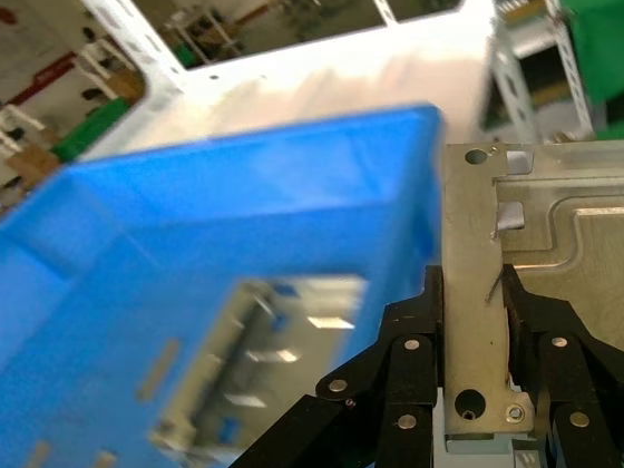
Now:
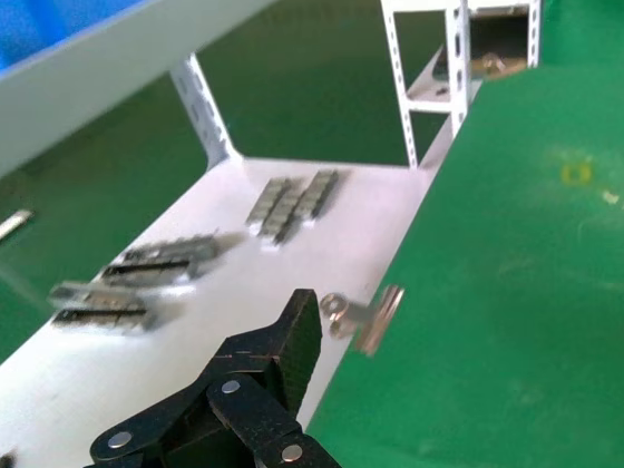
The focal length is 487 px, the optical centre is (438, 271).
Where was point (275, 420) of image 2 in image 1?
on the gripper
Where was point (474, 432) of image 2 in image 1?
out of view
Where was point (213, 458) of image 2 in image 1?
on the gripper
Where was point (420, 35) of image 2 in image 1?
hidden
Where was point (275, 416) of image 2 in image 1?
on the gripper
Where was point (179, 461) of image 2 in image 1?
on the gripper
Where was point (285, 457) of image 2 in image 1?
on the gripper
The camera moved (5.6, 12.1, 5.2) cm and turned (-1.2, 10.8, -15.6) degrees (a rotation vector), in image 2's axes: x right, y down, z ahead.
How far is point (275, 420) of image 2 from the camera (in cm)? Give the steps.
Match in image 1: it moves with the camera, so can't triangulate
Depth by eye ≈ 9.7 cm
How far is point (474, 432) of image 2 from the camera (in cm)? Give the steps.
Match in image 1: out of view, so can't triangulate
Depth by eye ≈ 33.8 cm
